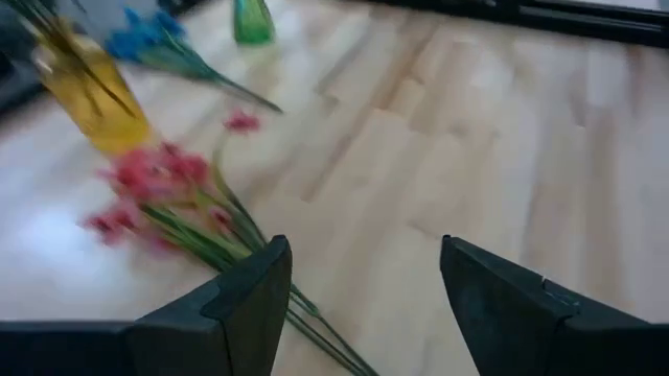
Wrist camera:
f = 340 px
Where does the yellow vase sit laterally compared with the fingertips in cm? No need to be exact. -> Left 25 cm
Looking at the wrist camera feed, what's the up/down separation between the yellow vase and the gripper's pointing line in cm? No need to be exact. -> Up 2 cm
Looking down the gripper's axis, how far ahead of the tips is the yellow vase in cm? No need to be exact. -> About 25 cm
